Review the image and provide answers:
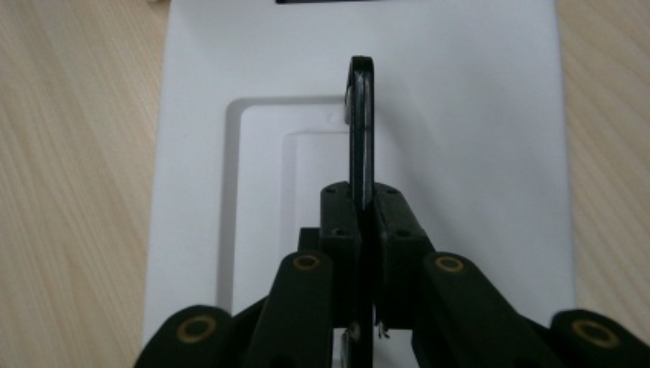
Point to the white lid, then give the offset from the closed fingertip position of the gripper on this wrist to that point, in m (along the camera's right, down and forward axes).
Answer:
(457, 121), offset (0.041, -0.030, 0.013)

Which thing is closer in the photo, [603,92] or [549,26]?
[549,26]

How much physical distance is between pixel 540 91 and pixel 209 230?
139mm

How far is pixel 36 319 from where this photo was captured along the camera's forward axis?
0.172m

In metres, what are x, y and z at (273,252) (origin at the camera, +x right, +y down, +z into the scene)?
(-0.019, 0.025, 0.122)

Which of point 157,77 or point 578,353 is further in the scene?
point 157,77

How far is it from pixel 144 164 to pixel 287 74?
9.2 cm

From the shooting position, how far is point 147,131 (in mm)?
177

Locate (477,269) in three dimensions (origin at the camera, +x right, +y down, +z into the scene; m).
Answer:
(0.031, 0.017, 0.067)

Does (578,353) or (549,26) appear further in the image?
(549,26)

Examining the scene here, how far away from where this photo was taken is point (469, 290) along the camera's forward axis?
2.40 inches

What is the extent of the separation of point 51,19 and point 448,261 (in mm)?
244

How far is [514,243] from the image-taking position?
115mm

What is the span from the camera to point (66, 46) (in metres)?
0.186

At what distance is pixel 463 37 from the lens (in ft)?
0.415

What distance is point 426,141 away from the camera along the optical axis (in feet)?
0.413

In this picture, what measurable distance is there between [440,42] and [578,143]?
0.090 meters

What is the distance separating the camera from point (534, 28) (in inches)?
4.88
